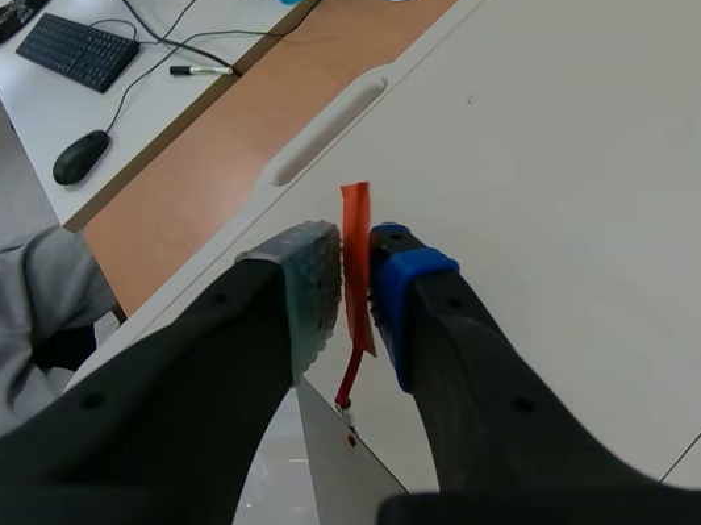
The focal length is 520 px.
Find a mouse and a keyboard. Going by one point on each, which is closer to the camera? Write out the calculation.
Mouse: at (80, 157), depth ≈ 80.6 cm
Keyboard: at (92, 55), depth ≈ 96.8 cm
Comparison: 80.6 < 96.8
Closer: mouse
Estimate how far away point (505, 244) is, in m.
0.26
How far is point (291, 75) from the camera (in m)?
0.76
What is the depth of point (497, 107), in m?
0.31
